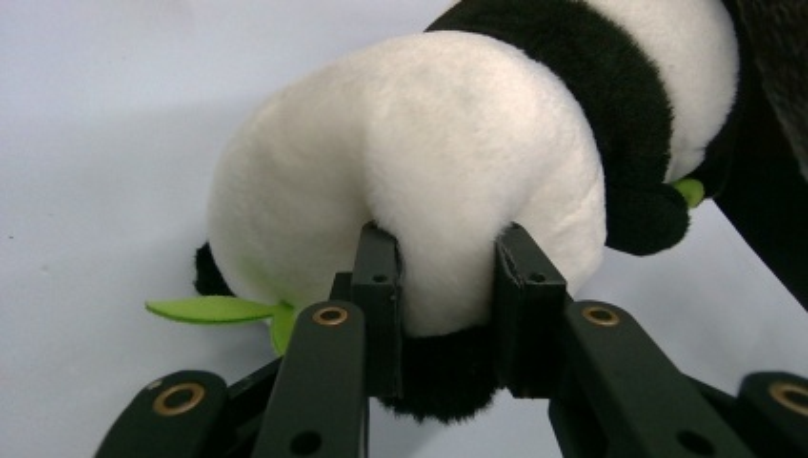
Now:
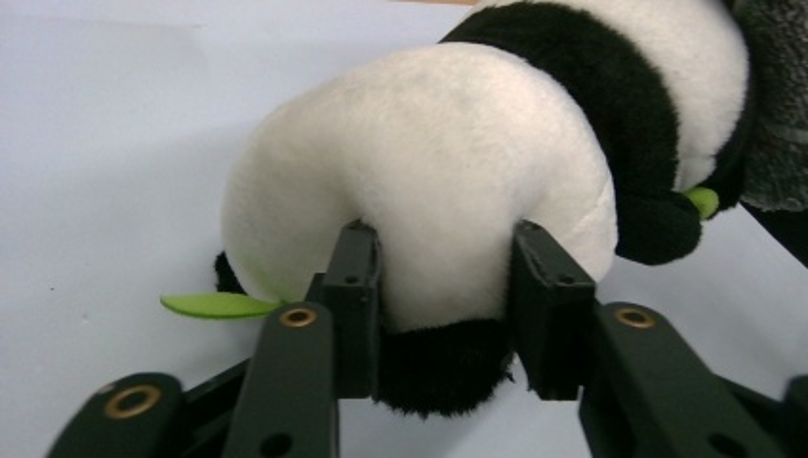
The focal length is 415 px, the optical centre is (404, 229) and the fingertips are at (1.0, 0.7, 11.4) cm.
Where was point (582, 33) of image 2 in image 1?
[579, 24]
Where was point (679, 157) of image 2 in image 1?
[671, 151]
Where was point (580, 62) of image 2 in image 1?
[578, 54]
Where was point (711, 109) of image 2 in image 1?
[704, 103]
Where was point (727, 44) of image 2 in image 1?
[719, 37]
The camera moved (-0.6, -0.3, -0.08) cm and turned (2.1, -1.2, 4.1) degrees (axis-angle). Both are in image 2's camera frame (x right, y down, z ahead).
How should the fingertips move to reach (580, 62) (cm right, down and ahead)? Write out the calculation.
Match in image 1: (578, 54)
Lens distortion: small
With the camera's turn undone = (578, 54) rotated by (-2.1, 1.2, -4.1) degrees = (573, 58)
Shift in x = 573 - 580 = -7 px, too small to triangulate
Depth by eye ≈ 14.3 cm
Right of the camera = (x - centre x) * depth / focal length = (580 - 404) * 14.3 / 415 = 6.1 cm
Down from the camera = (y - centre y) * depth / focal length = (62 - 229) * 14.3 / 415 = -5.8 cm
From the fingertips = (right, down, depth) - fingertips = (6.1, -5.8, 14.3) - (1.0, 0.7, 11.4) = (5.1, -6.5, 2.9) cm
If I closed now, would that point be between the fingertips? no
